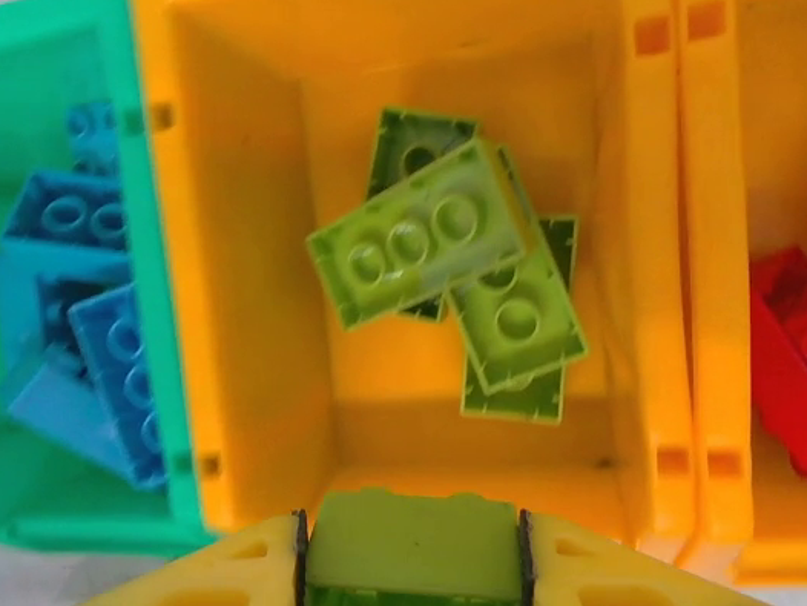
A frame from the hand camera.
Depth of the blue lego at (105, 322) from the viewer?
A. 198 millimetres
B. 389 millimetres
A.
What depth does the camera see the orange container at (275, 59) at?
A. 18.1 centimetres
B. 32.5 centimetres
A.
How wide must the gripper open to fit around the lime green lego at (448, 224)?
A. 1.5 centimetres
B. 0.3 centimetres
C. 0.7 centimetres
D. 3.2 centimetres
D.
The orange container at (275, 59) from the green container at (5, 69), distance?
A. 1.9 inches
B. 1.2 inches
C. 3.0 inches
C.
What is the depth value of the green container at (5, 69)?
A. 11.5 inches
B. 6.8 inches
B.
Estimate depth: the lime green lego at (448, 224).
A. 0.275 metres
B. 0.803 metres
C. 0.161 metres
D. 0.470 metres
C.
